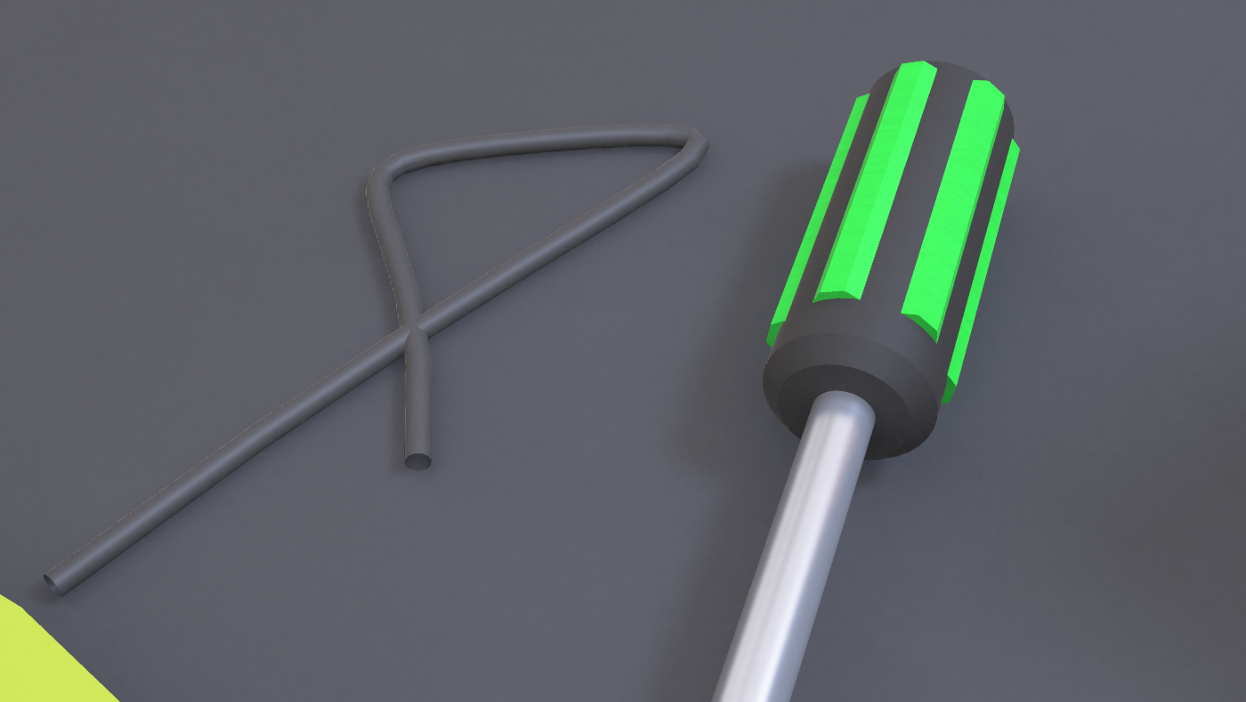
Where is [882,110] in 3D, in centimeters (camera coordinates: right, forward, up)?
(4.0, 27.2, 3.7)

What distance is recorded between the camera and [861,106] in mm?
281

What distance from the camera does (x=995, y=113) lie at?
0.271 metres

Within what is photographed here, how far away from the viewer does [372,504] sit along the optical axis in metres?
0.248

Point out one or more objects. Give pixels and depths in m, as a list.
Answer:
- screwdriver [870, 330]: 0.236 m

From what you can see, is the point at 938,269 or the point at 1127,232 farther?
the point at 1127,232

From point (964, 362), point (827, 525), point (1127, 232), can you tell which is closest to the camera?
point (827, 525)

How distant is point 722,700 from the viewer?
20.6cm

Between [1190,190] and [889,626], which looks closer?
[889,626]

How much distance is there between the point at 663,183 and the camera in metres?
0.291

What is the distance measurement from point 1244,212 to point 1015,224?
39mm

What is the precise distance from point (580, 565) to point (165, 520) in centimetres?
5.8

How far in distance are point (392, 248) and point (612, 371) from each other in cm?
4.2

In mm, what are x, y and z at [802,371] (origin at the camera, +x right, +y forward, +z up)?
(24, 239, -3)

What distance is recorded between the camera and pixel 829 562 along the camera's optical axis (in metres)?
0.223

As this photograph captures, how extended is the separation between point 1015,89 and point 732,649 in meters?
0.142

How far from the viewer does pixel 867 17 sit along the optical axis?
32.8 centimetres

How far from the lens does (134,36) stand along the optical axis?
323mm
